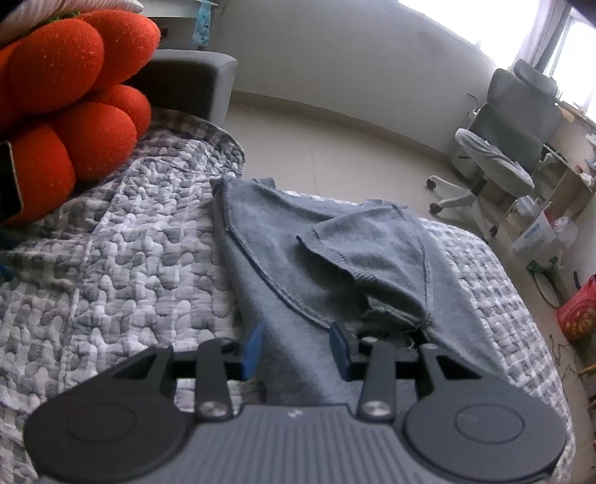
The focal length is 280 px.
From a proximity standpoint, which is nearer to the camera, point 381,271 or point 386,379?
point 386,379

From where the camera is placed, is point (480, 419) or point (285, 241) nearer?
point (480, 419)

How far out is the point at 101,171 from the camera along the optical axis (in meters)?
0.273

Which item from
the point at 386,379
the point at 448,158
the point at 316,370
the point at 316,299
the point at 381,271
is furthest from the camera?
the point at 448,158

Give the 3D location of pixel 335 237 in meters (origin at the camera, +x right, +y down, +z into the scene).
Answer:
(0.043, -0.026, 0.290)

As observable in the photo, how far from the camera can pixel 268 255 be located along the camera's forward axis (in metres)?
0.256

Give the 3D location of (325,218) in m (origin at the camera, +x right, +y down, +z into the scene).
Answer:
(0.036, -0.051, 0.319)

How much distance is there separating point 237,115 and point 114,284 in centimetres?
167.8

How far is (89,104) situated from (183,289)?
299mm

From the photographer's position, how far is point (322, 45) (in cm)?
145.9

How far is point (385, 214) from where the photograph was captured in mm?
365

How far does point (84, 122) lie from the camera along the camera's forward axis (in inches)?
9.43

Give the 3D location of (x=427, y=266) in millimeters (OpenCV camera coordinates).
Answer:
(155, 5, 301)

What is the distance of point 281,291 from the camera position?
234mm

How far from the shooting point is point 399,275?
0.274 meters

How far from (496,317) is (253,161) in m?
1.173

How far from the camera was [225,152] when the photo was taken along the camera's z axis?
501mm

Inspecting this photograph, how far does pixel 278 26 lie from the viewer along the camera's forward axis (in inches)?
53.13

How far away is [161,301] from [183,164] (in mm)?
252

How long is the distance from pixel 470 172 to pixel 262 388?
2.327 metres

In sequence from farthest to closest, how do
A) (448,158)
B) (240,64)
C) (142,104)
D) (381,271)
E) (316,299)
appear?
(448,158), (240,64), (142,104), (381,271), (316,299)

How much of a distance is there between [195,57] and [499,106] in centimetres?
165.9

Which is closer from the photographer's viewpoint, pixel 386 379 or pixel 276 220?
pixel 386 379
